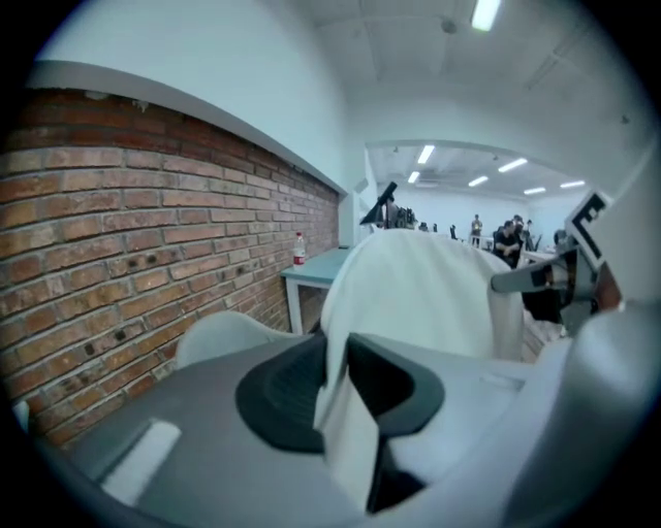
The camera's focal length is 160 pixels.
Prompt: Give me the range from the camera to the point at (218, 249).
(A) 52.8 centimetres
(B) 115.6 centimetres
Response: A

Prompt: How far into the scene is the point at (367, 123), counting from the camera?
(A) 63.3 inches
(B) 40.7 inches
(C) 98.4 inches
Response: A

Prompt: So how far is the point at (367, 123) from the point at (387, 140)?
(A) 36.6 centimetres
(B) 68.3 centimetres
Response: A

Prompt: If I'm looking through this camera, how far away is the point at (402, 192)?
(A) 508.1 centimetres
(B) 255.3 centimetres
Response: A

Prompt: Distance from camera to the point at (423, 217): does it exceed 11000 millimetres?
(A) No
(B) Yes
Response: A

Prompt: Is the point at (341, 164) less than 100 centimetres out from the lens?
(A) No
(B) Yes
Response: A

